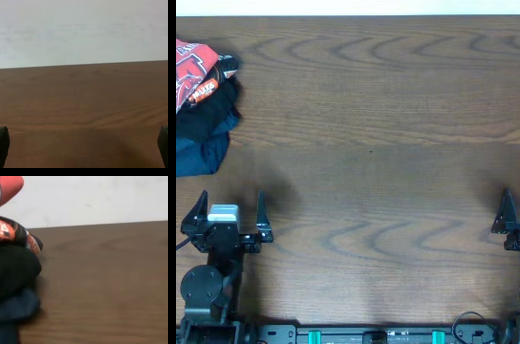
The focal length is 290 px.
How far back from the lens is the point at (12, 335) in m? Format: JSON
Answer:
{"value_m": 0.310}
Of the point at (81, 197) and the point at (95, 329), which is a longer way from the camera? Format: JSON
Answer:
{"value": "point at (81, 197)"}
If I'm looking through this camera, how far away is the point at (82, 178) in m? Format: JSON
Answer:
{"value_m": 0.574}
